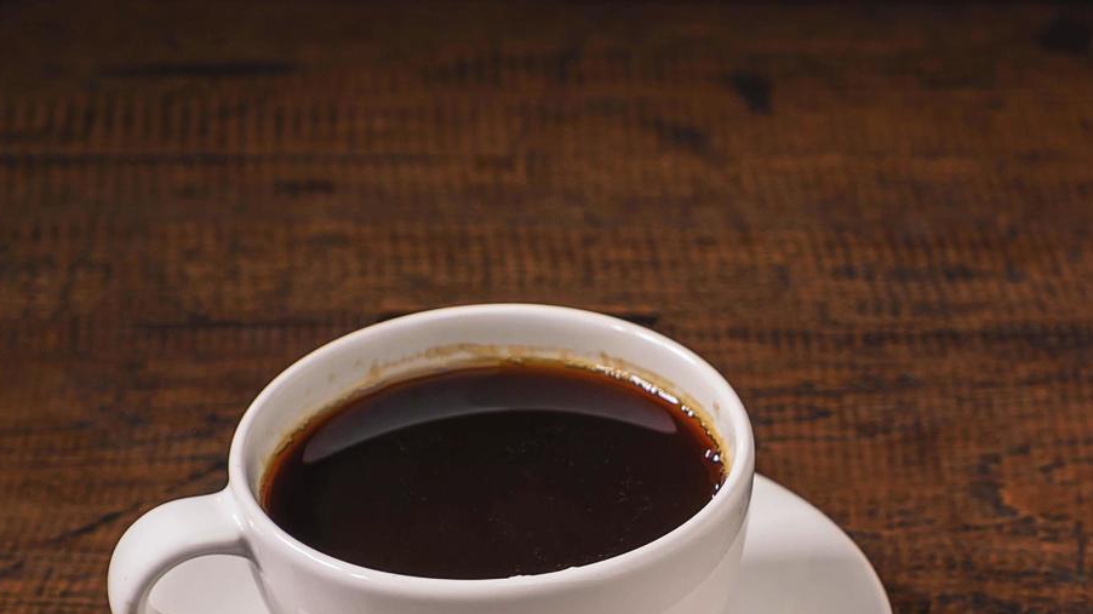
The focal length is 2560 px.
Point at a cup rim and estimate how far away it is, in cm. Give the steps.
Position in the image: (522, 580)
Opposite edges: (230, 488), (750, 446)
Size in pixels = √((750 - 230)² + (488 - 446)²) = 522 px
Actual size ≈ 9.5 cm
Distance from the camera = focal length · actual size / size in pixels = 2560 · 9.5 / 522 = 46.6 cm
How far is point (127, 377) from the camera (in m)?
0.638
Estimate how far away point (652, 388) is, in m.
0.518
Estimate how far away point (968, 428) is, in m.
0.633
